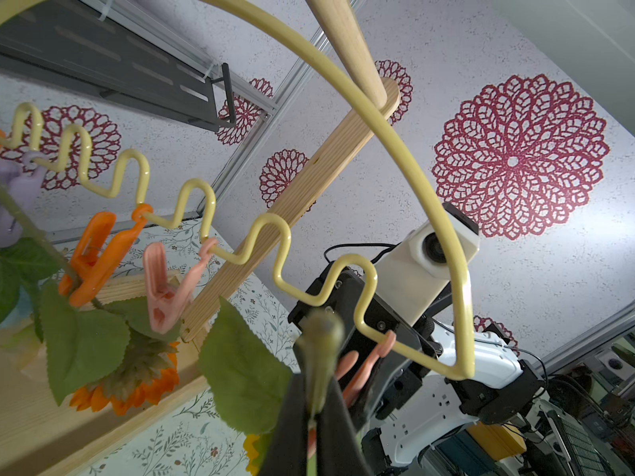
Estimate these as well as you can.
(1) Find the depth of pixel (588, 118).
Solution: 61.6 cm.
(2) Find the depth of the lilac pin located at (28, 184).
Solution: 18.3 cm.
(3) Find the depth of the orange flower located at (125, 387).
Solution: 23.6 cm.
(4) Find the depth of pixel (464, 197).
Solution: 71.8 cm.
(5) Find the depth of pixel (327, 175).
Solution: 40.7 cm.
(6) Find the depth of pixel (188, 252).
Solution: 73.0 cm.
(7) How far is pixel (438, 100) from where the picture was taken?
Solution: 70.0 cm.
